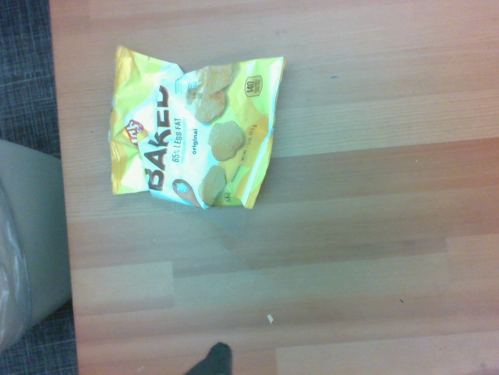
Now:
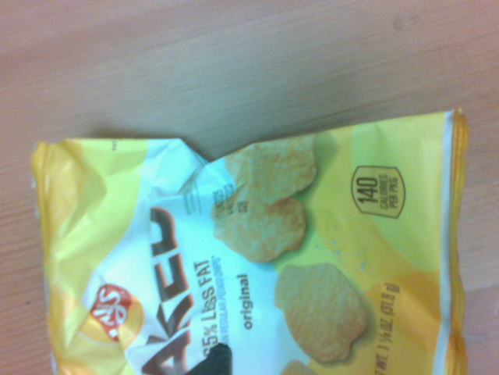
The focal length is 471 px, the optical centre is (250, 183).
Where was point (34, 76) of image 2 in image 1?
[117, 30]
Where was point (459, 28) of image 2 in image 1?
[303, 38]
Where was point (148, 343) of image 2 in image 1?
[149, 142]
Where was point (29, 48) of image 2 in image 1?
[118, 18]
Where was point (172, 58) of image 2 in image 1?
[179, 32]
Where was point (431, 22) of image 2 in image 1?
[291, 34]
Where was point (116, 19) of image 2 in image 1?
[158, 12]
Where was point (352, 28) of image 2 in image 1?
[258, 31]
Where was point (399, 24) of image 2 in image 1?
[278, 33]
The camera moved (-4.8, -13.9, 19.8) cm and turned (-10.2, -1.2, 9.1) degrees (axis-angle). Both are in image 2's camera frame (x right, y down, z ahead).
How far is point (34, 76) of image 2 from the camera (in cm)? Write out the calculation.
In image 1: (117, 30)
Lens distortion: small
With the camera's turn undone = (117, 30) rotated by (10.2, 1.2, -9.1) degrees = (87, -43)
Shift in y = -43 - 76 = -119 px
Pixels from centre = -43 - 183 = -226 px
Depth = (focal length × move down - pixels from centre × move ahead) / shift = (471 × (-13.9) - (-226) × 19.8) / (-119) = (-6546.9 - (-4474.8)) / (-119) = -2072.1 / (-119) = 17.4 cm
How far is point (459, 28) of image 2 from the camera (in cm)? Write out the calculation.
In image 1: (303, 38)
Lens distortion: small
With the camera's turn undone = (303, 38) rotated by (10.2, 1.2, -9.1) degrees = (285, -68)
Shift in x = 285 - 459 = -174 px
Pixels from centre = 285 - 250 = 35 px
Depth = (focal length × move right - pixels from centre × move ahead) / shift = (471 × (-4.8) - 35 × 19.8) / (-174) = (-2260.8 - 693) / (-174) = -2953.8 / (-174) = 17.0 cm
